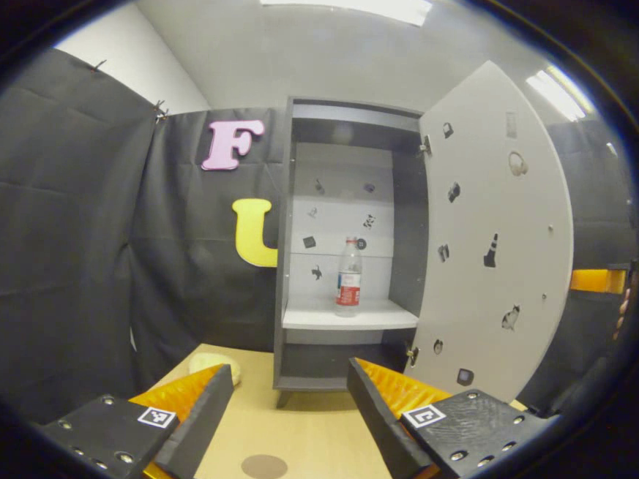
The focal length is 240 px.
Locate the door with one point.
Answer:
(491,238)

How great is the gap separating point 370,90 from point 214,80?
1.718 metres

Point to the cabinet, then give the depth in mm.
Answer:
(285, 238), 504 mm

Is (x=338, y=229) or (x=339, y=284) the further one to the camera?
(x=338, y=229)

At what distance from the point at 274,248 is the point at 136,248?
26.18 inches

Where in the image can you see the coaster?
(264, 466)

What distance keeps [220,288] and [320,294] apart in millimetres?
419

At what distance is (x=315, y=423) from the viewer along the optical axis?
45.5 centimetres

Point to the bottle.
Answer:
(348, 276)

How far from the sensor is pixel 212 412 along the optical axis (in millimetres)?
81

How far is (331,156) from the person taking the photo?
2.695 feet

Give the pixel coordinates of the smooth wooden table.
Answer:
(304,428)

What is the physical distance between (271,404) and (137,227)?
3.287 feet

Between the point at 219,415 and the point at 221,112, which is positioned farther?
the point at 221,112

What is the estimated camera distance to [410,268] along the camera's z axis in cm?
65.8

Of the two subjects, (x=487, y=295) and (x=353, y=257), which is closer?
(x=487, y=295)

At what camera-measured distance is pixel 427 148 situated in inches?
21.18

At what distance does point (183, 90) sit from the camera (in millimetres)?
1593

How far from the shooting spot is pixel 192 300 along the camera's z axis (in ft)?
2.853

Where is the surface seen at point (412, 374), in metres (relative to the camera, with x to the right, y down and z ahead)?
(0.257, 0.390, 0.479)

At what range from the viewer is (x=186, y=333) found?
2.864 feet

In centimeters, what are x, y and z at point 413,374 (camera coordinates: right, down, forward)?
(25.7, 38.5, 47.7)
